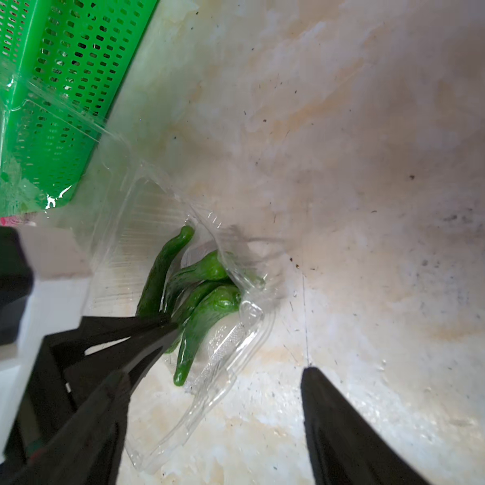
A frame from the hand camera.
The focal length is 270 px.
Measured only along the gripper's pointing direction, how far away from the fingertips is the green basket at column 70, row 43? 19.3cm.
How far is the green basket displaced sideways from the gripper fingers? Left 11.3cm.
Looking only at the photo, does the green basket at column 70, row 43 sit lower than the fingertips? No.
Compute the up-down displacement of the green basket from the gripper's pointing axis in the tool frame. Up 12.1cm.
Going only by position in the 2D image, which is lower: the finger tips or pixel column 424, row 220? The finger tips.
